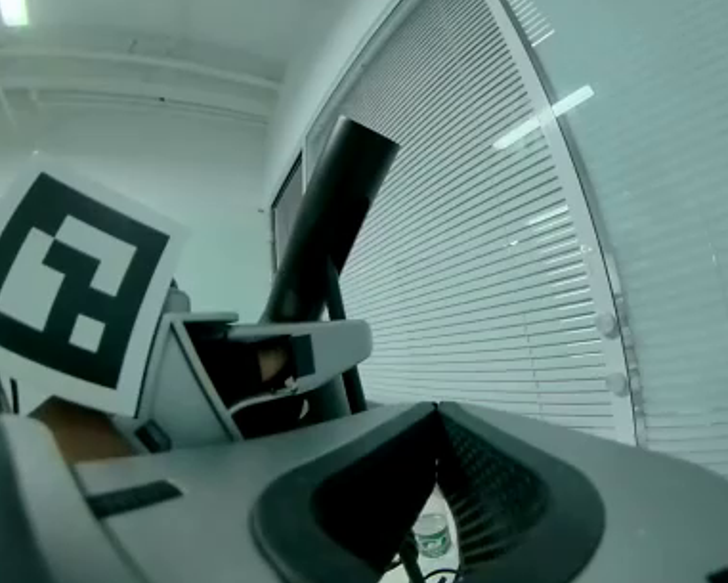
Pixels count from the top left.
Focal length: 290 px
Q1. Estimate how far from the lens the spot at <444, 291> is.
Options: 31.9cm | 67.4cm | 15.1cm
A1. 67.4cm

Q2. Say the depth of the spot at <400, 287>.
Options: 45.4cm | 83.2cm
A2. 83.2cm

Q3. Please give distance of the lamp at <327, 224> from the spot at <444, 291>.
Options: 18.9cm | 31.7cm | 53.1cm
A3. 53.1cm

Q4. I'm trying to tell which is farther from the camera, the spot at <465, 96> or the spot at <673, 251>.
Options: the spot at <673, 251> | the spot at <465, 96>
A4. the spot at <465, 96>

